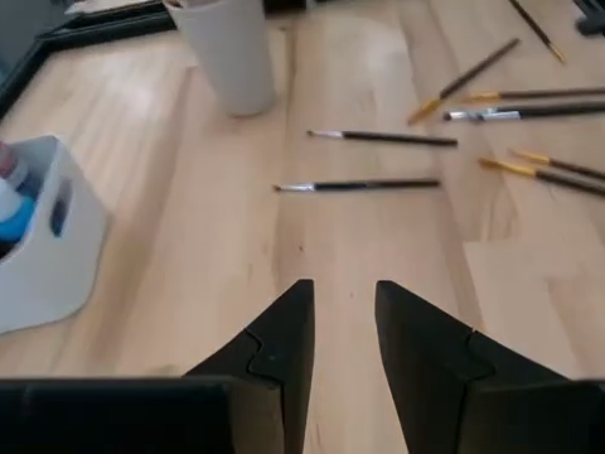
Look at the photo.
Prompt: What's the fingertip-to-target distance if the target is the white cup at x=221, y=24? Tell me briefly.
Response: approx 309 mm

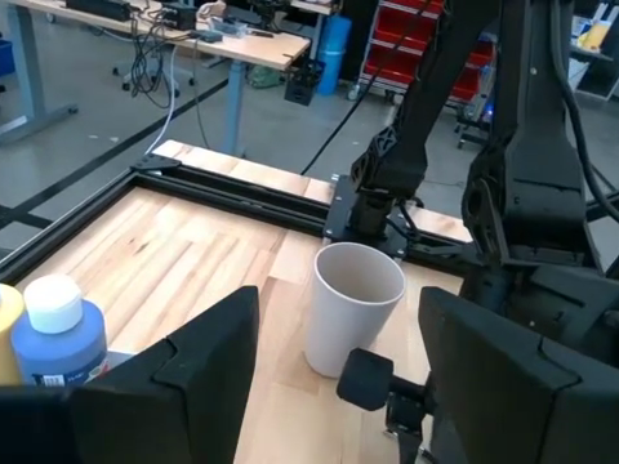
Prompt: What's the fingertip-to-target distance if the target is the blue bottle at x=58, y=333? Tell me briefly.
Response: approx 200 mm

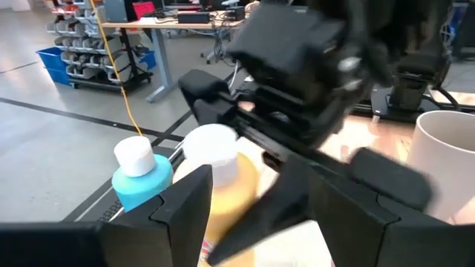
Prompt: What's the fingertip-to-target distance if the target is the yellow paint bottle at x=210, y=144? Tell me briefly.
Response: approx 32 mm

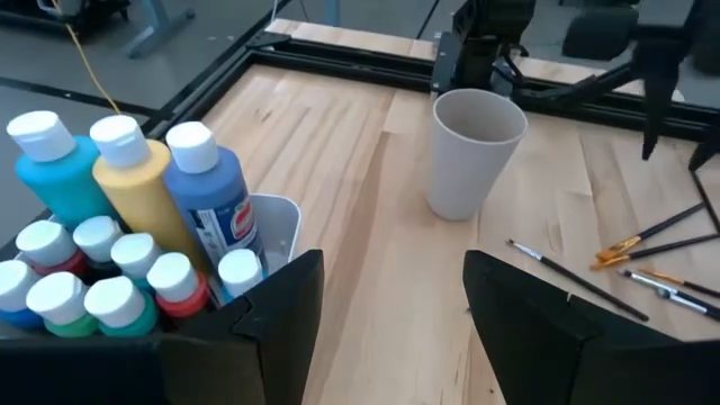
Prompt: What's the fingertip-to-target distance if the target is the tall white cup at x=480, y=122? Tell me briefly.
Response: approx 299 mm

